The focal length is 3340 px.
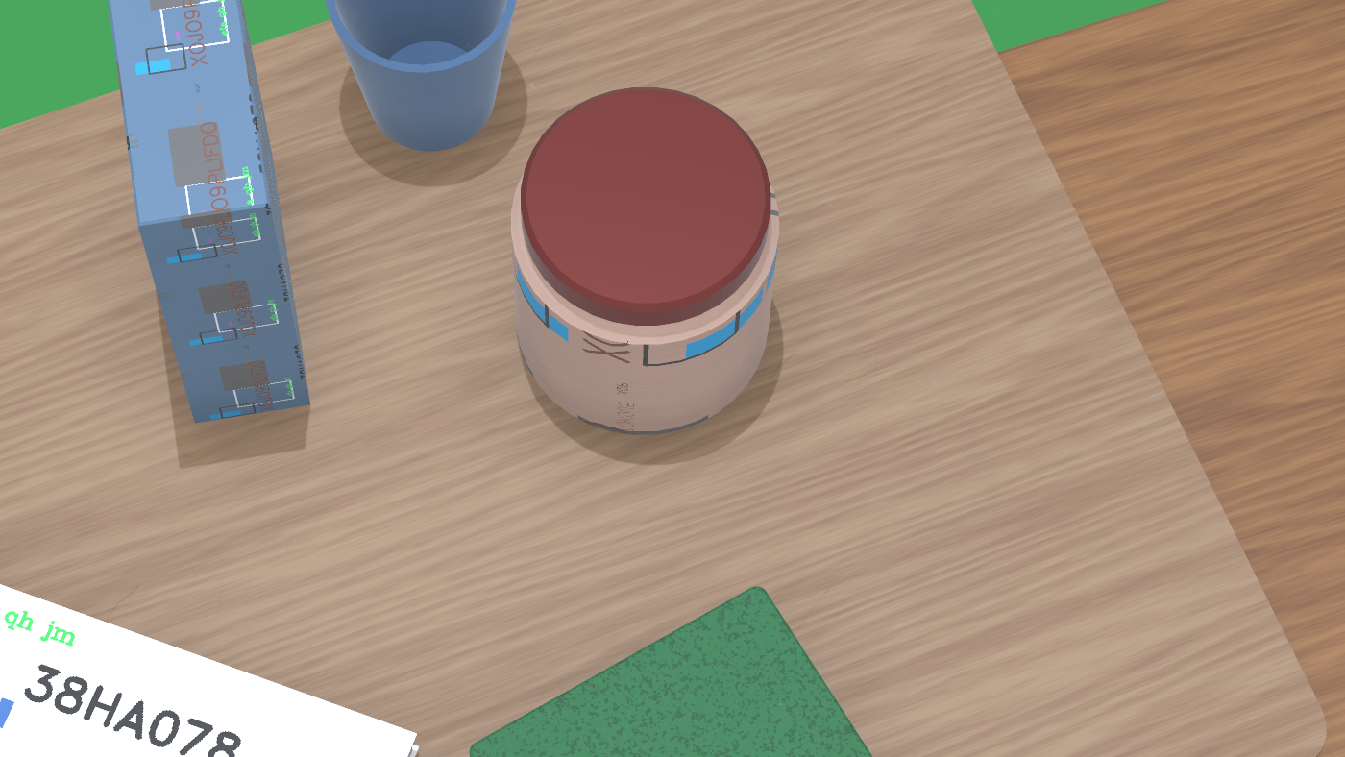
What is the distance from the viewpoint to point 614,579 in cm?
113.3

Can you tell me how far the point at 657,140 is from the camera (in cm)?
108.5

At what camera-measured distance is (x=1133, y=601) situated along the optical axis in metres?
1.133

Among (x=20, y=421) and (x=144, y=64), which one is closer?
(x=144, y=64)

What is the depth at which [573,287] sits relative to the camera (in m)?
1.065

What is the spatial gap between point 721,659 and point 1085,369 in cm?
18.0

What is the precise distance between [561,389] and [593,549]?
0.056 meters

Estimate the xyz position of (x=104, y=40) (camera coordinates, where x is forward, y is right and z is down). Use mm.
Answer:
(1678, -286, -170)

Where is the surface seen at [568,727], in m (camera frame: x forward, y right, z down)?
(1.073, -0.034, 0.112)

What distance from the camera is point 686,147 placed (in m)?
1.084

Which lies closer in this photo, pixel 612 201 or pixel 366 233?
pixel 612 201

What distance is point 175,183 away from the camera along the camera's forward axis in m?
1.015

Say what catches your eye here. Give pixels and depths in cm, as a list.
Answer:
- box [209,203]: 101.3 cm
- jar [644,260]: 106.8 cm

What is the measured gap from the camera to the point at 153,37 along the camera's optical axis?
3.396ft

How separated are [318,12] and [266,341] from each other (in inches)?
25.56

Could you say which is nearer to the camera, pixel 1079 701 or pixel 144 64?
pixel 144 64

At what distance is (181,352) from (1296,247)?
0.397 m

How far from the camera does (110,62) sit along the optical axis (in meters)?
1.698
